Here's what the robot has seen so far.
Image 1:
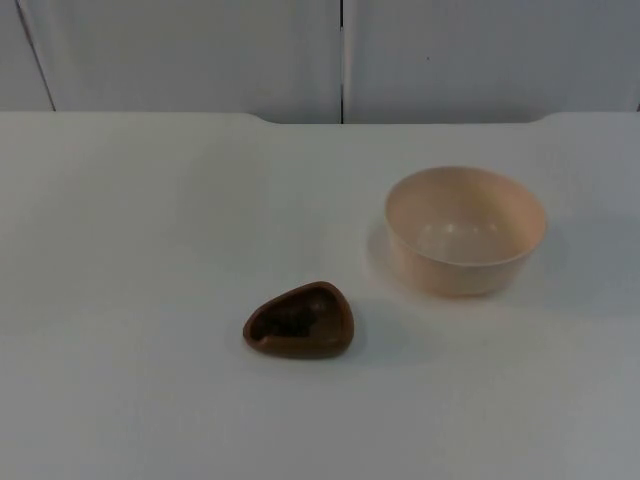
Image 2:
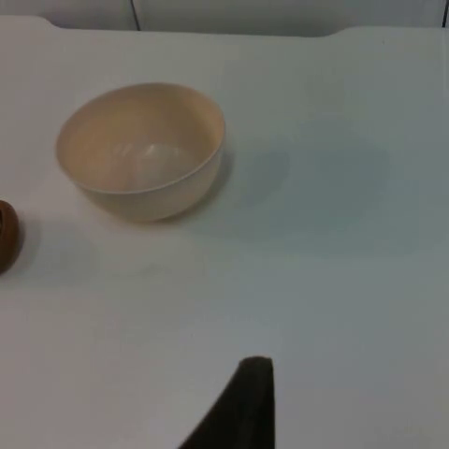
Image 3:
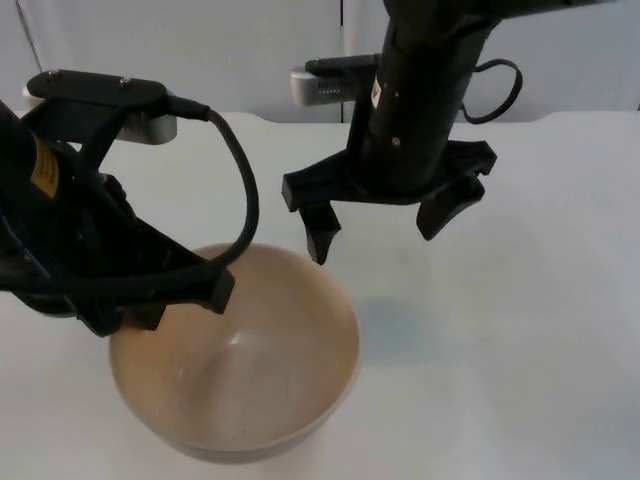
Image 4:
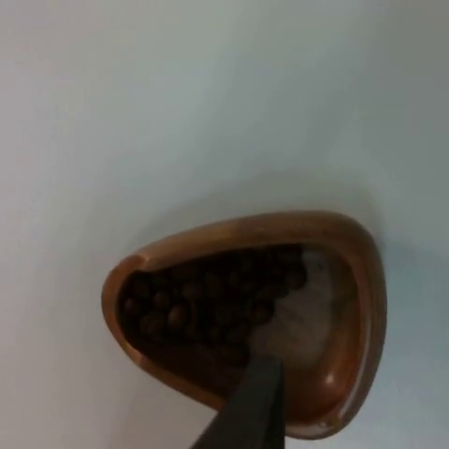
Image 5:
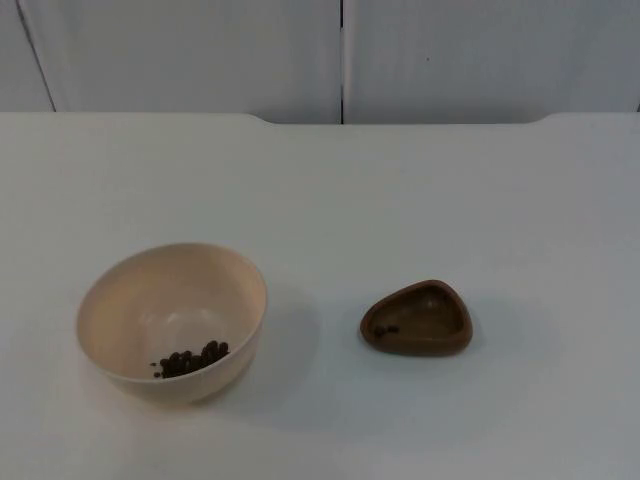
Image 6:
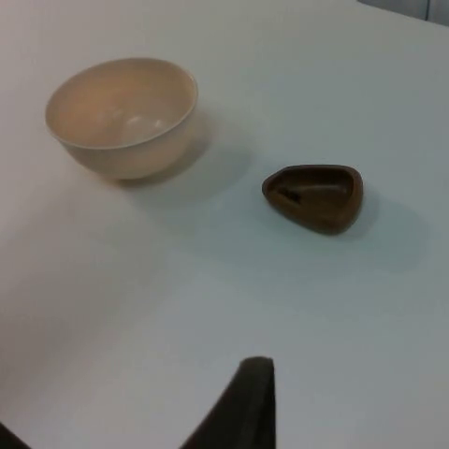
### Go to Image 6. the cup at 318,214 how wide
Around 8.8 centimeters

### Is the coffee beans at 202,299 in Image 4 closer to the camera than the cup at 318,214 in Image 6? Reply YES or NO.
YES

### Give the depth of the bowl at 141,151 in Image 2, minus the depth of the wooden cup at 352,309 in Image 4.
37.6 centimeters

